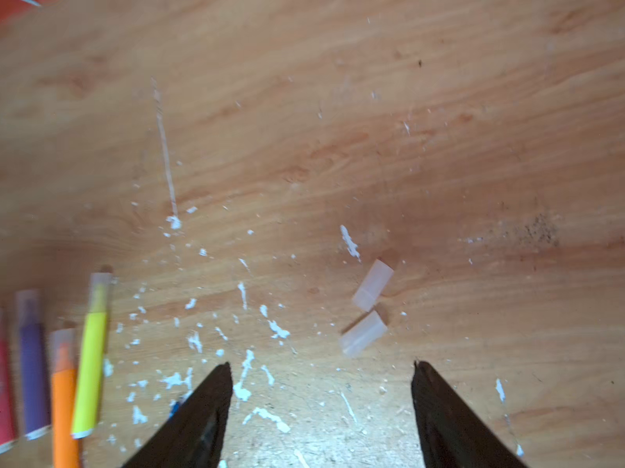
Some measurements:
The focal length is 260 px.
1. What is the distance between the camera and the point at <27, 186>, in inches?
13.2 inches
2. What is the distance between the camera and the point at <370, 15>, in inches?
9.8 inches
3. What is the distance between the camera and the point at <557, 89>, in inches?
7.7 inches
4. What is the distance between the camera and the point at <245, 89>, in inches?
10.8 inches
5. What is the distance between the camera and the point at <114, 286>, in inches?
10.8 inches
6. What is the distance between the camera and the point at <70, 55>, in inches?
14.2 inches
